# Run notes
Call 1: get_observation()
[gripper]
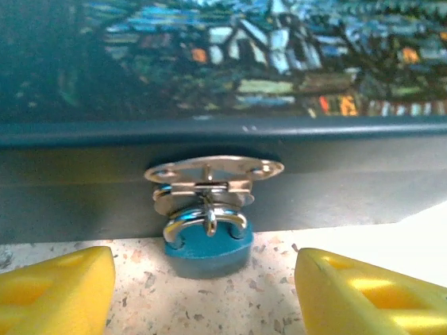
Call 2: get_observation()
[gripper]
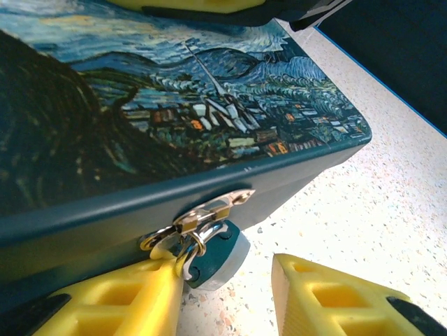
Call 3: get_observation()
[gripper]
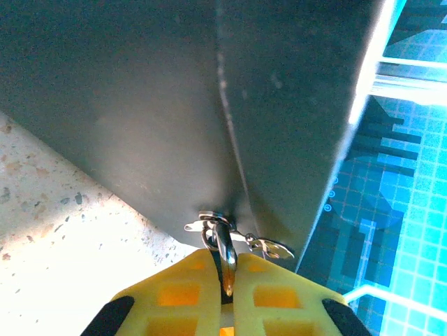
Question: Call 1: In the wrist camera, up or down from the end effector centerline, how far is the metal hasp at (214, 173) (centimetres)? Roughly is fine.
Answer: Up: 4 cm.

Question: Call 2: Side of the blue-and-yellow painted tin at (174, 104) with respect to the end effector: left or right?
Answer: Left.

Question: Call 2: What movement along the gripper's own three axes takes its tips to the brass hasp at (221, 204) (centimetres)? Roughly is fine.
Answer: Left: 0 cm, up: 3 cm and back: 1 cm.

